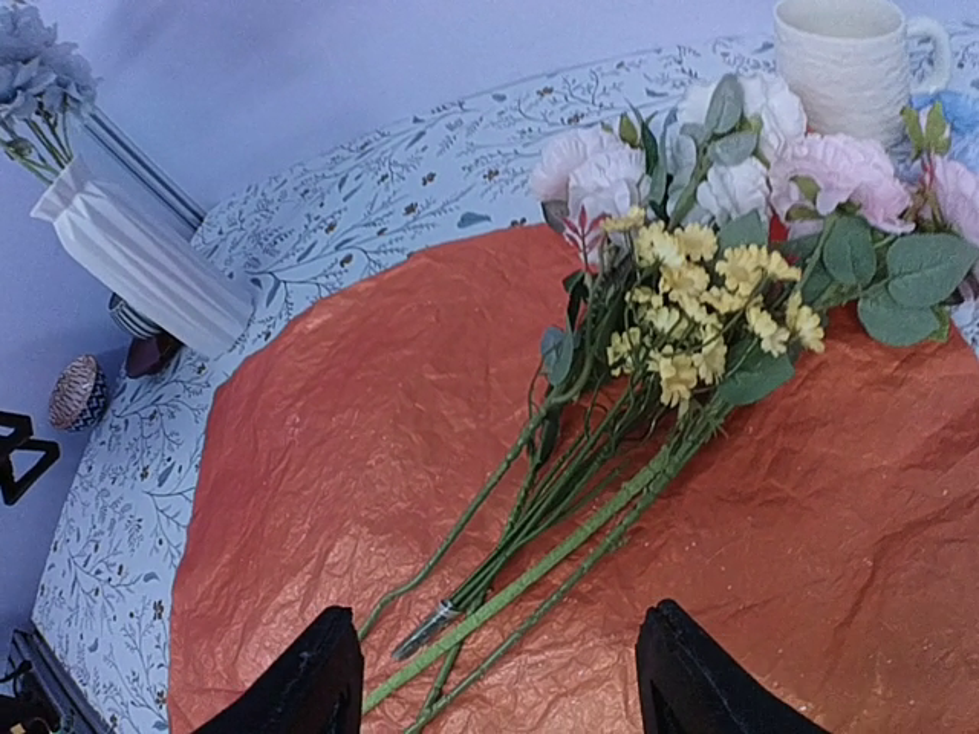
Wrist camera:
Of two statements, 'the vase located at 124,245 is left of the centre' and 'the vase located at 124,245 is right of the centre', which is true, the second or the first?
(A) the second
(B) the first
B
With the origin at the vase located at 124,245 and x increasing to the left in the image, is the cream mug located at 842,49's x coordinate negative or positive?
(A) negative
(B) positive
A
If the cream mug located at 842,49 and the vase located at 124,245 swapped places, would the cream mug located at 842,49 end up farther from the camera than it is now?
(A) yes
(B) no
A
